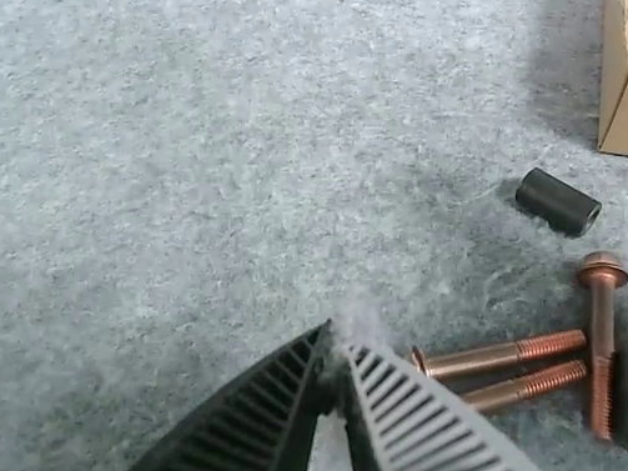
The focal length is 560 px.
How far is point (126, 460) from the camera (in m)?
0.205
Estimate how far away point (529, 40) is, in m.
0.327
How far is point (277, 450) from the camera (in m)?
0.092
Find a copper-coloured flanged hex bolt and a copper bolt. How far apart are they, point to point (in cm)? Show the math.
Copper-coloured flanged hex bolt: pixel (601, 274), depth ≈ 22.6 cm
Copper bolt: pixel (496, 396), depth ≈ 20.3 cm
Gap across the image ≈ 6.4 cm
Depth gap = 22.6 − 20.3 = 2.3 cm
Distance = √(gap across the image² + depth gap²) = √(6.4² + 2.3²) = 6.8 cm
